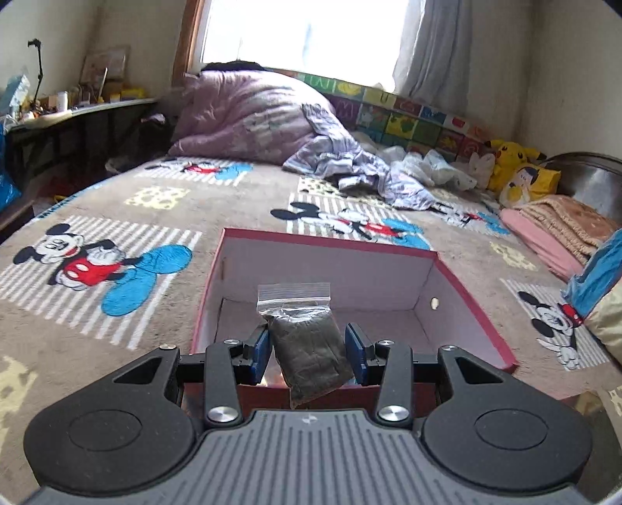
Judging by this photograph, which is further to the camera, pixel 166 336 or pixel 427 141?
pixel 427 141

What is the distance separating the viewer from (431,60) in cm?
122.8

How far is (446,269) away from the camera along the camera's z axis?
336 mm

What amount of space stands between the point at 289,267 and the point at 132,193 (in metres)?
0.53

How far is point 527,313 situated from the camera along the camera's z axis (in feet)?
1.54

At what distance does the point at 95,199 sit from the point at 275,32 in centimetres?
139.3

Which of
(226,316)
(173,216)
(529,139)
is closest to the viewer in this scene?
(226,316)

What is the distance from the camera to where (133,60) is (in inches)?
48.42

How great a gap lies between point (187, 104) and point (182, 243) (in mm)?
918

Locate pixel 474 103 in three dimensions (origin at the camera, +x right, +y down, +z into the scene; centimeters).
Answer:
(104.0, -98.0, 141.2)

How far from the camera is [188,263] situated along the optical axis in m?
0.43

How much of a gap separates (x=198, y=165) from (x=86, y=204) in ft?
1.40

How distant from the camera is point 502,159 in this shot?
4.581 feet

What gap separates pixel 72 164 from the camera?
1338 millimetres

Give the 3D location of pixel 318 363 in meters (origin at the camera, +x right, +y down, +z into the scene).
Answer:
(0.004, 0.047, 0.126)

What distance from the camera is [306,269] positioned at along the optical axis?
1.161ft

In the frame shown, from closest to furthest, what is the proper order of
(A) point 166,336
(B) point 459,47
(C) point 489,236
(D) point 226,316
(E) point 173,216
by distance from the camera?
(A) point 166,336 < (D) point 226,316 < (E) point 173,216 < (C) point 489,236 < (B) point 459,47

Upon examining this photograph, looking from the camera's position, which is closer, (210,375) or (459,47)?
(210,375)

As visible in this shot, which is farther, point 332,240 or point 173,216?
point 173,216

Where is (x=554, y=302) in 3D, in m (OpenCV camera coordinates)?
(0.606, 0.107, 0.523)

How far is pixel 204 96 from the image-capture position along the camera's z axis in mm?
1014

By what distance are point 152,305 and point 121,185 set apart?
52.4 cm

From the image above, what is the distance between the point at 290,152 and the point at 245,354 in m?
1.03
